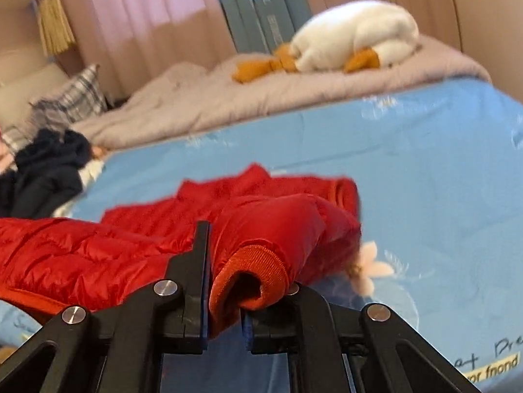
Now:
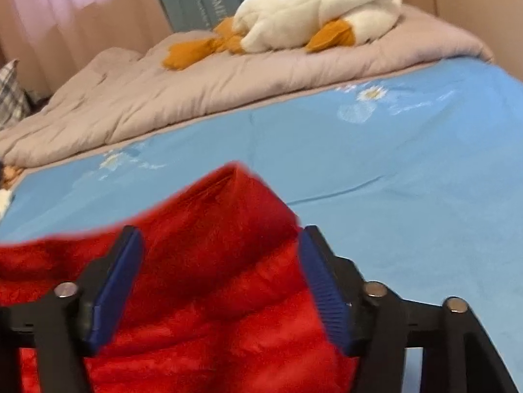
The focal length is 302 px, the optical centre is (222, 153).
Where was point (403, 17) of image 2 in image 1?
[421, 46]
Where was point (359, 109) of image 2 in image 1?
[376, 112]
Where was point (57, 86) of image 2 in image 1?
[133, 90]
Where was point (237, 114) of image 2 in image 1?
[291, 114]
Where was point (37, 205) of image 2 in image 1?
[130, 171]
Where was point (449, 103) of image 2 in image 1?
[440, 107]
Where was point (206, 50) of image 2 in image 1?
[267, 69]
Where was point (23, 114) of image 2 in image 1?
[102, 110]
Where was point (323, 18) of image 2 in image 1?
[356, 48]
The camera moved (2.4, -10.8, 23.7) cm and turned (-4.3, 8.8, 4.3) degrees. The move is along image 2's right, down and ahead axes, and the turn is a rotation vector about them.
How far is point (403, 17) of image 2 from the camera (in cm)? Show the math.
Same point in image 1: (421, 46)
Lens distortion: too large to triangulate
Estimated depth ~ 69.6 cm
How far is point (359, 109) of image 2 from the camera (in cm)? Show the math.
Same point in image 1: (376, 112)
Lens distortion: too large to triangulate
Estimated depth ~ 51.4 cm
